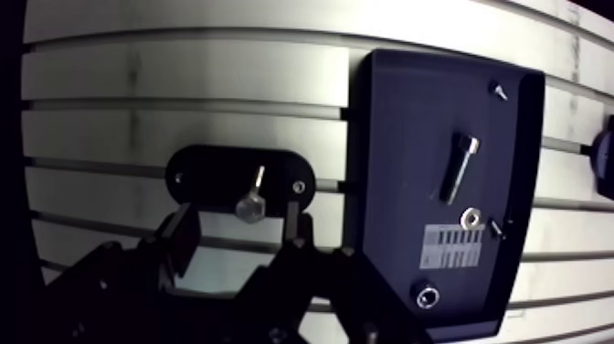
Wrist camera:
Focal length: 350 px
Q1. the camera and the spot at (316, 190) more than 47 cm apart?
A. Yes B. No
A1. B

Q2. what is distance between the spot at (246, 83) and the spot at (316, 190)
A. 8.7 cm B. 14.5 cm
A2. A

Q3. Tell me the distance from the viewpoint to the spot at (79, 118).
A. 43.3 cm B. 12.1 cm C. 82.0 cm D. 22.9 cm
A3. D

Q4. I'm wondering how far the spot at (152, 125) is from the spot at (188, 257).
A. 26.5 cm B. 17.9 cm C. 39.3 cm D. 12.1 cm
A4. D

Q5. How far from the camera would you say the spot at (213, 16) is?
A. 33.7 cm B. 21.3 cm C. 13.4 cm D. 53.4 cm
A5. B

